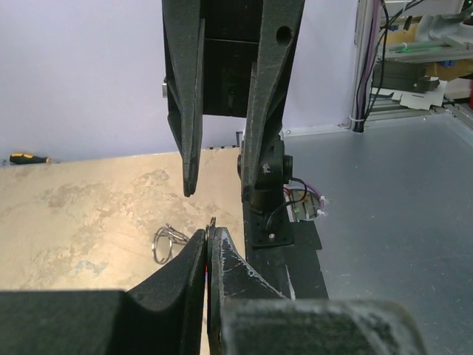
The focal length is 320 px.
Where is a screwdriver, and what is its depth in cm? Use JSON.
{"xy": [29, 157], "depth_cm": 86.4}
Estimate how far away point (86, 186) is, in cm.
72.9
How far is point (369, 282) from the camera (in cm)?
45.4
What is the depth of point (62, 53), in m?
0.715
